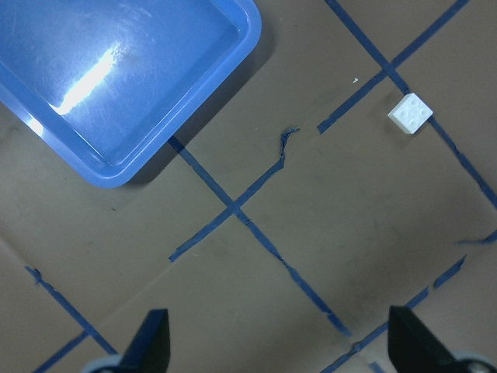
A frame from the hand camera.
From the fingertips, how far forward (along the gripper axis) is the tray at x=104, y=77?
Approximately 274 mm.

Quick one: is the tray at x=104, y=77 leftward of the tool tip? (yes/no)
Yes.

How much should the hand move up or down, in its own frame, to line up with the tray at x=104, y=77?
Up by 154 mm.

